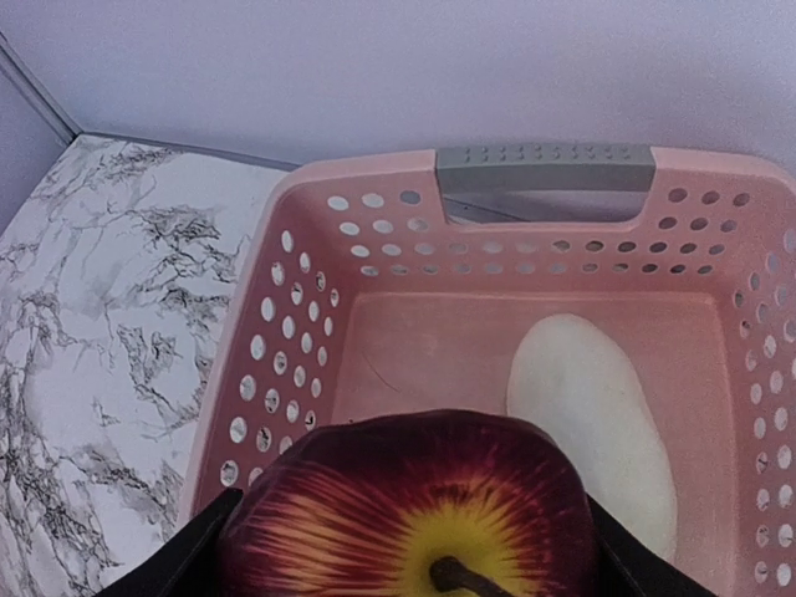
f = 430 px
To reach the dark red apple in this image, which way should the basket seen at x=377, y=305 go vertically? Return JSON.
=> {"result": "down"}
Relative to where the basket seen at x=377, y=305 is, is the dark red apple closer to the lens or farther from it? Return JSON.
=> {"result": "closer"}
